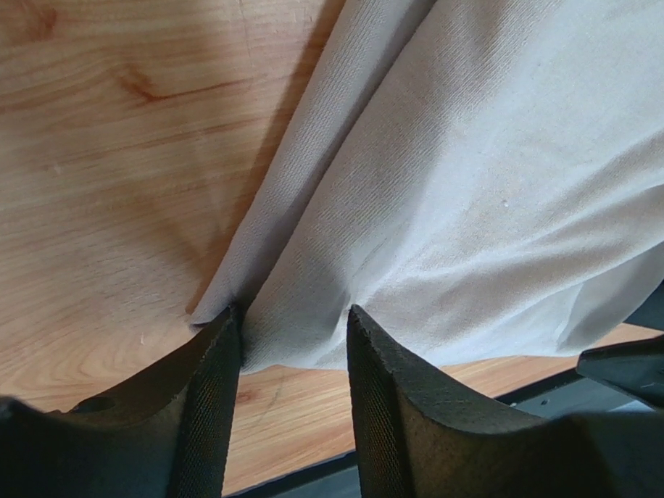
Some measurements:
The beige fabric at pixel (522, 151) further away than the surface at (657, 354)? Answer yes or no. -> No.
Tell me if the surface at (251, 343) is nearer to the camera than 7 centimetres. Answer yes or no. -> No.
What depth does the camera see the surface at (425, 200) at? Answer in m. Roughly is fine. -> 0.14 metres.
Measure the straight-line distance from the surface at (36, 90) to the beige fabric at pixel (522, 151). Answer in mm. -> 130 millimetres.
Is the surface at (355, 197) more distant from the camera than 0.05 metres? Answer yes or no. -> Yes.
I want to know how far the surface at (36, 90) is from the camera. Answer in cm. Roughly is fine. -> 8 centimetres.
